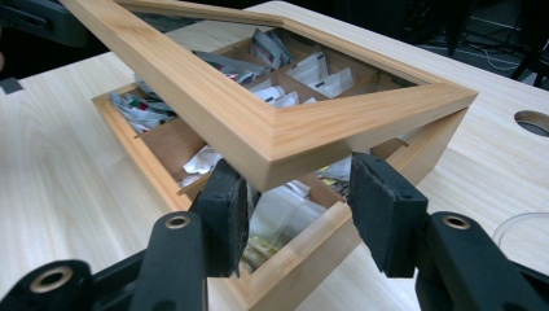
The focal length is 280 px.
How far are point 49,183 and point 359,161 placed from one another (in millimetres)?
314

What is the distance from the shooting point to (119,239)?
0.764ft

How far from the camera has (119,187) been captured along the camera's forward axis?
0.892ft

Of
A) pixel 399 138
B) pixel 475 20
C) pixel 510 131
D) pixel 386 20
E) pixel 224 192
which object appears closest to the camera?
pixel 224 192

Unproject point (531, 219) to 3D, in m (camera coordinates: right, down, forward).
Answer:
(0.123, 0.031, 0.133)

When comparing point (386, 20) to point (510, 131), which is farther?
point (386, 20)

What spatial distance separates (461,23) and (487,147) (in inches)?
56.55

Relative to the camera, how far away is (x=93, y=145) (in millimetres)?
314

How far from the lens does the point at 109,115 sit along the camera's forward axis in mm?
229

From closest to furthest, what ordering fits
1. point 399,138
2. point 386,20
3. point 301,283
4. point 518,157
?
point 301,283 < point 399,138 < point 518,157 < point 386,20

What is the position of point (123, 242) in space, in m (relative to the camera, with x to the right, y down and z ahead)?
(-0.124, 0.072, 0.230)

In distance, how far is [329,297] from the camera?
19.7 centimetres

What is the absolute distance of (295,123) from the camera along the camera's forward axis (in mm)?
85

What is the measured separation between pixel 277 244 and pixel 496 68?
2006mm

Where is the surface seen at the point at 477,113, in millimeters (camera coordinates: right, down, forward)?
(249, -51, 342)

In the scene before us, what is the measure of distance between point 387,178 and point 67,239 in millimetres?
265

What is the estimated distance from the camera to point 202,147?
257mm

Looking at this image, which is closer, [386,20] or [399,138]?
[399,138]

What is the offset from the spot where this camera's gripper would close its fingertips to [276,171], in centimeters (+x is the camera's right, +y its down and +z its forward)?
(-0.8, -0.2, -4.3)

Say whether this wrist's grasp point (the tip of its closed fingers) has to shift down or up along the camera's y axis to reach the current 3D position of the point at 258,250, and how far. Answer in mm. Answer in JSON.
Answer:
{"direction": "down", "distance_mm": 47}

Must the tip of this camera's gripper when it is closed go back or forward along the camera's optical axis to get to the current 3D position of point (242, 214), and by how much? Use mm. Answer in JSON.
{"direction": "back", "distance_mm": 32}

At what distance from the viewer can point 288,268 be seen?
0.453 feet

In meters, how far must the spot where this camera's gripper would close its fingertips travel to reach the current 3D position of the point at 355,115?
0.031

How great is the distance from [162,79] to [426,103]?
0.141 m

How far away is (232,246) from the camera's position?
0.070 m

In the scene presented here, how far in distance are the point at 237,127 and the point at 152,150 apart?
0.565 feet
